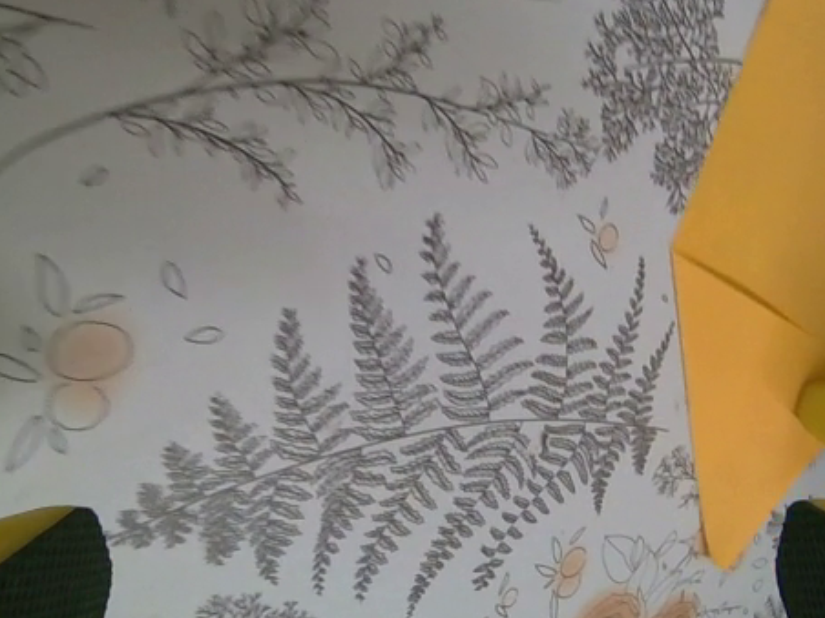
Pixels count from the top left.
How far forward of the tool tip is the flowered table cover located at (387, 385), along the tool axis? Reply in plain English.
The approach depth from the fingertips to the flowered table cover located at (387, 385) is about 6.2 centimetres.
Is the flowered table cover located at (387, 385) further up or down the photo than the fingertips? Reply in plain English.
The flowered table cover located at (387, 385) is further up in the photo.
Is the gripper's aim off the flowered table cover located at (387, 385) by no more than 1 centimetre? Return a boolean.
False
